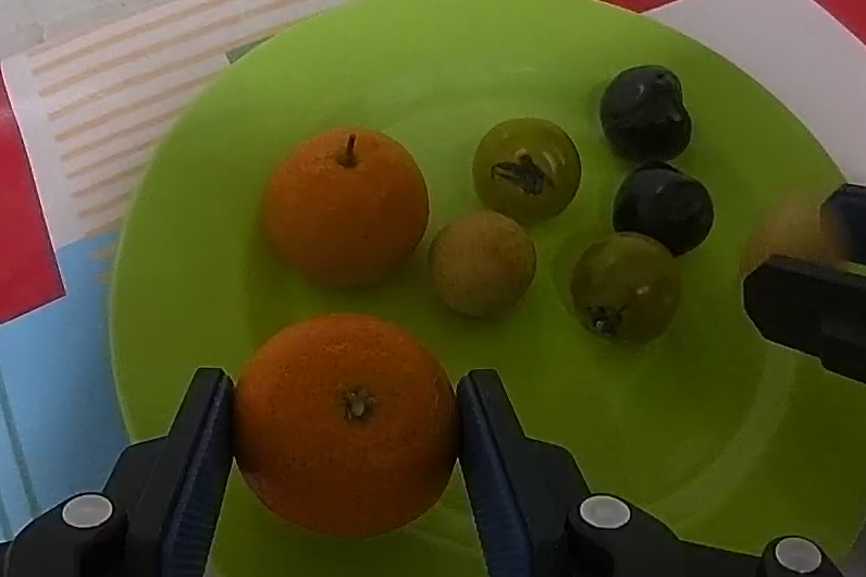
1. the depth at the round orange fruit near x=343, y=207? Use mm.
151
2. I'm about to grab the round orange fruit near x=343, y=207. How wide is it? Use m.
0.038
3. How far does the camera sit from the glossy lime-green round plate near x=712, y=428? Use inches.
5.7
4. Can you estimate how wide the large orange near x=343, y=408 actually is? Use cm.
3.5
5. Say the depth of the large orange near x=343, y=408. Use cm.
9.6
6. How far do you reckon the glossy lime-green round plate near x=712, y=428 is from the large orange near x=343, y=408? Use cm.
10.7
